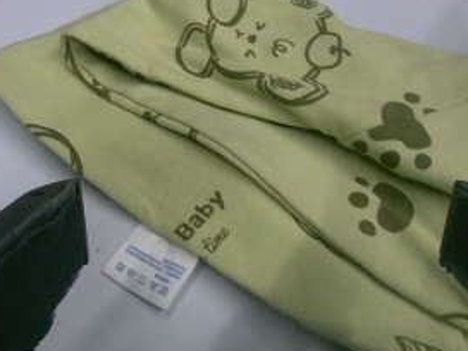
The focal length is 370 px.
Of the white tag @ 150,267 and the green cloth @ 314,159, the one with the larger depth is the green cloth.
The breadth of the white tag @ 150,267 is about 2.6 centimetres.
